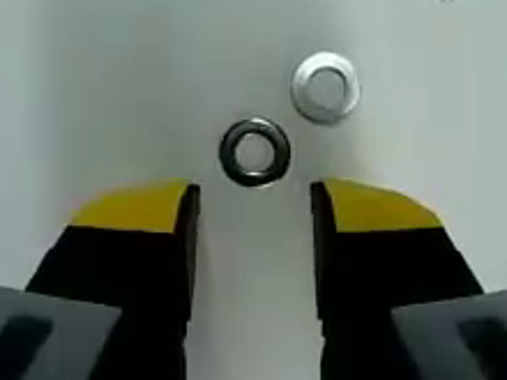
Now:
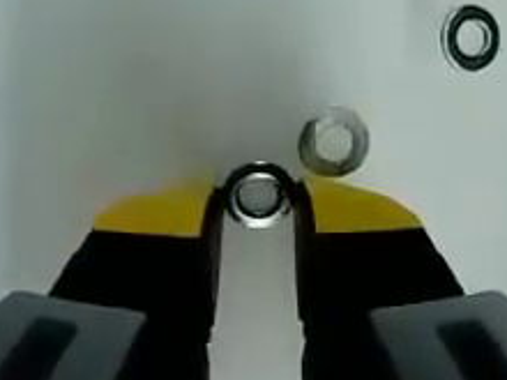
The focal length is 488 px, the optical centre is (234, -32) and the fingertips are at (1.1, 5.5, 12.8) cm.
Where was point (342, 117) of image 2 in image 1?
[330, 61]
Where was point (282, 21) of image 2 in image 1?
out of view
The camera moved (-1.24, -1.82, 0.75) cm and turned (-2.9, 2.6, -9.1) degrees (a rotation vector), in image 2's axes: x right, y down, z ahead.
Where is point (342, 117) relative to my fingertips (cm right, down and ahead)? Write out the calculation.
Match in image 1: (330, 61)
Lens distortion: small
With the camera's turn undone = (330, 61) rotated by (2.9, -2.6, 9.1) degrees = (293, 47)
Parallax in y = 47 - 117 = -70 px
Pixels from centre = 47 - (-32) = 79 px
Depth = (focal length * move down - pixels from centre * move ahead) / parallax = (488 * (-1.82) - 79 * 0.75) / (-70) = (-888.16 - 59.25) / (-70) = -947.41 / (-70) = 13.5 cm
Right of the camera ≈ 3.1 cm
Down from the camera ≈ 4.4 cm
From the fingertips = (right, down, depth) - fingertips = (3.1, 4.4, 13.5) - (1.1, 5.5, 12.8) = (2.0, -1.1, 0.7) cm
Is that point where the fingertips would close? maybe
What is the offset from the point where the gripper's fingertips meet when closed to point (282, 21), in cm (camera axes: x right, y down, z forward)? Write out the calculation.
Match in image 1: out of view, so can't triangulate
Depth ≈ 13.3 cm
Right of the camera = (x - centre x) * depth / focal length = (282 - 234) * 13.3 / 488 = 1.3 cm
Down from the camera = (y - centre y) * depth / focal length = (21 - (-32)) * 13.3 / 488 = 1.4 cm
From the fingertips = (right, down, depth) - fingertips = (1.3, 1.4, 13.3) - (1.1, 5.5, 12.8) = (0.2, -4.1, 0.5) cm
Is that point where the fingertips would close? no
